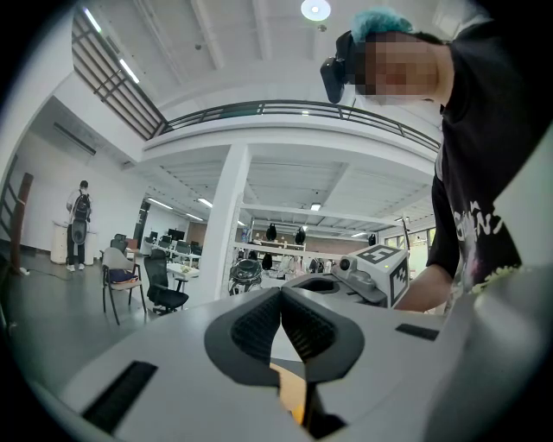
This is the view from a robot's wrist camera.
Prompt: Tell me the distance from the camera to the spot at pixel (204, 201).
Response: Roughly 10.8 feet.

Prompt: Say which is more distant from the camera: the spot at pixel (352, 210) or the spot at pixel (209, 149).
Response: The spot at pixel (352, 210).

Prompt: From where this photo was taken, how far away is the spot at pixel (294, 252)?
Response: Roughly 4.3 feet.

